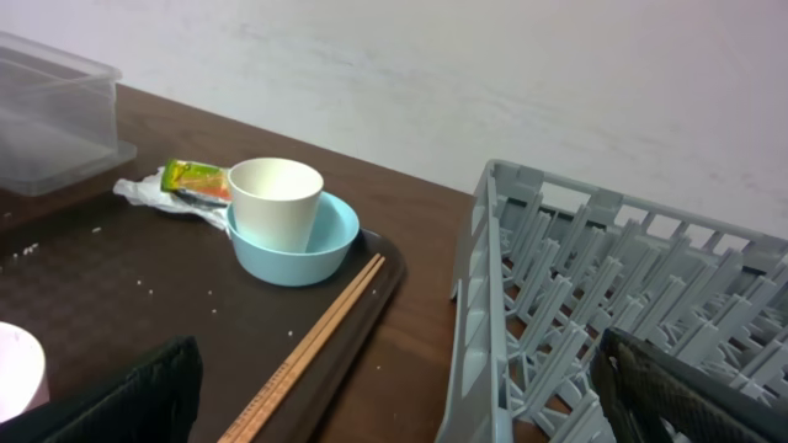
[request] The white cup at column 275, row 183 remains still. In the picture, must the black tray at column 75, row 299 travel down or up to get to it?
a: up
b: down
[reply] a
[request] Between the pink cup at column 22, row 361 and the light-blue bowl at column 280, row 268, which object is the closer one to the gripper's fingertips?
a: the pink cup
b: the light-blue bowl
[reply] a
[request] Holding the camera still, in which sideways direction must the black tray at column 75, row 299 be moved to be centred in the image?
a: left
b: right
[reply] b
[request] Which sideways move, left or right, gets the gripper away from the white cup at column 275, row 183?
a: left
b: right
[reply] b
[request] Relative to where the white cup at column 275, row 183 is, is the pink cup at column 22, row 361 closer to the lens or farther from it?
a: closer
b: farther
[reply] a
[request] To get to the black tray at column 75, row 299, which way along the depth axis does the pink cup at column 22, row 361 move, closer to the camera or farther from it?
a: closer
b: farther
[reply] b
